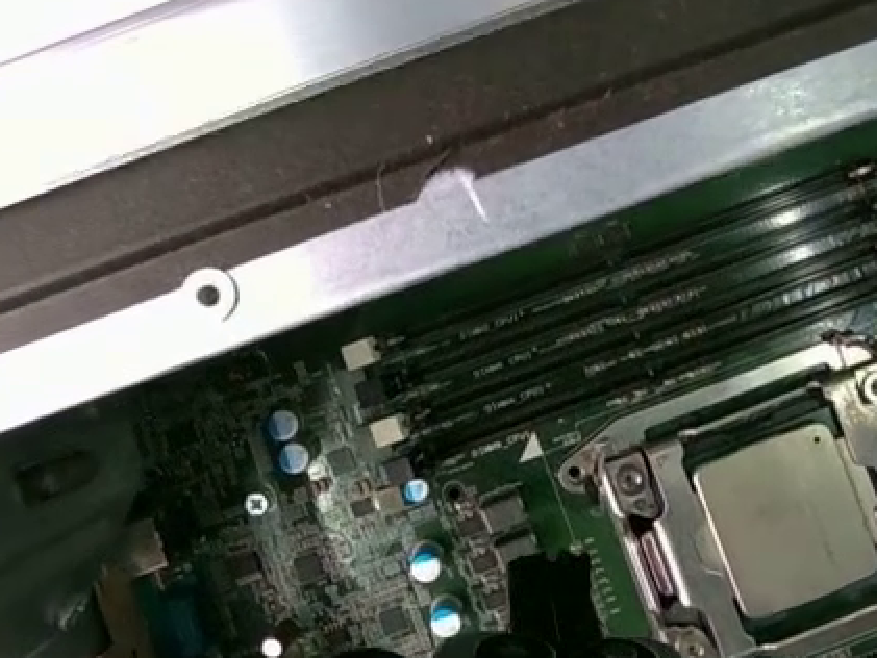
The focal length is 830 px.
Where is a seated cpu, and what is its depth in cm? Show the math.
Location: (788, 515)
Edges: (763, 439), (824, 594)
Size in pixels = √((824 - 763)² + (594 - 439)²) = 167 px
Real size ≈ 4.3 cm
Depth = focal length · real size / size in pixels = 830 · 4.3 / 167 = 21.4 cm
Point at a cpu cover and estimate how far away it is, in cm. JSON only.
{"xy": [640, 540], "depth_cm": 21.4}
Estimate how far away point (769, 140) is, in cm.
7.3
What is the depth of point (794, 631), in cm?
21.3
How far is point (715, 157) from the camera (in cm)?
7.3
